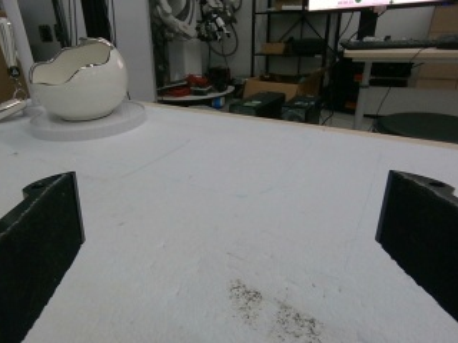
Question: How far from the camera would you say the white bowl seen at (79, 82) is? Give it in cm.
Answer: 38.8 centimetres

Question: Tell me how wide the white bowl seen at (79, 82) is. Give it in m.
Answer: 0.123 metres

